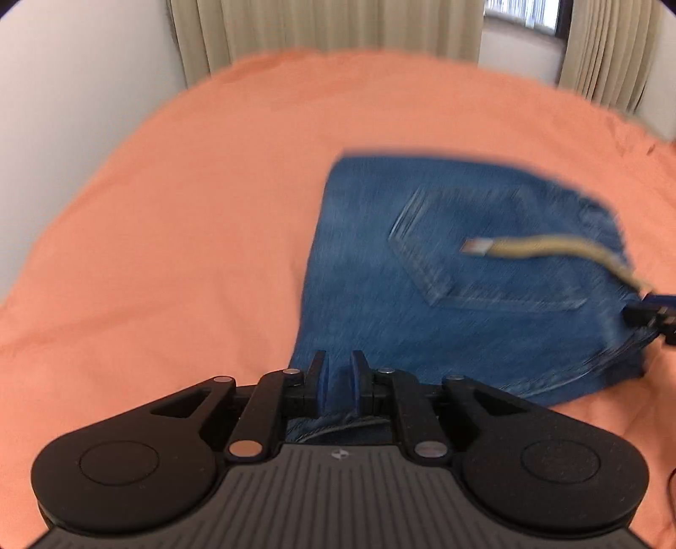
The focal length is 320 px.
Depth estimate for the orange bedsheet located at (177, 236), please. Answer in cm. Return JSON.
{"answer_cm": 30.3}
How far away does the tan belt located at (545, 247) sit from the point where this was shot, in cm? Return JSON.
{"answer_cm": 22.8}
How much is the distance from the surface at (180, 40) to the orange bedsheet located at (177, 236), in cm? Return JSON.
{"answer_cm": 141.2}
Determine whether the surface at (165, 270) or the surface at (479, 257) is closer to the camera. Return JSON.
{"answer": "surface at (479, 257)"}
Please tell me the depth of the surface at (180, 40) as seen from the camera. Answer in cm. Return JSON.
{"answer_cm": 99.5}
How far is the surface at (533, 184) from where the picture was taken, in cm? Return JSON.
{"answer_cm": 28.3}
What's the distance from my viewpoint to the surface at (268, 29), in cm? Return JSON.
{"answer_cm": 101.4}
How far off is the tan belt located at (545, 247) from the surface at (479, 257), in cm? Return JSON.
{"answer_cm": 6.4}
